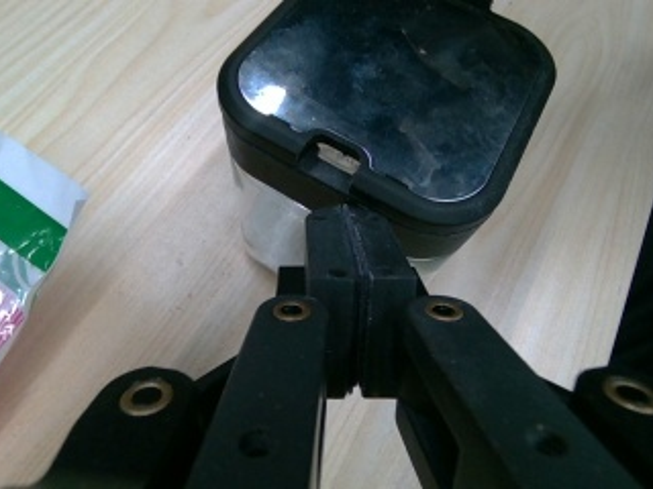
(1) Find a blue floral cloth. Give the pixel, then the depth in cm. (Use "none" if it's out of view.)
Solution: none
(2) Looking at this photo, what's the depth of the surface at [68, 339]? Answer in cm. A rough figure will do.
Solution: ~16 centimeters
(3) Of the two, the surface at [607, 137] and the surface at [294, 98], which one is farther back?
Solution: the surface at [607, 137]
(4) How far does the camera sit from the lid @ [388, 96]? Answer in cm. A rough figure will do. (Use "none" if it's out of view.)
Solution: ~11 centimeters
